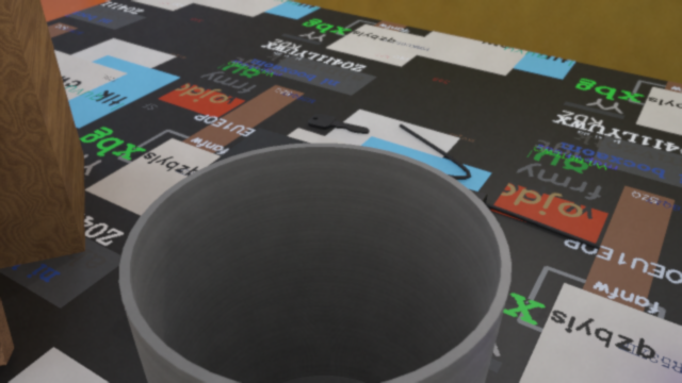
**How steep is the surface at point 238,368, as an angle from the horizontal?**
~88°

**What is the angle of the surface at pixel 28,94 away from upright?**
~0°

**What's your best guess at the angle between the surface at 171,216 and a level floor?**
~89°

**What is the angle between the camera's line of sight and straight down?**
~55°

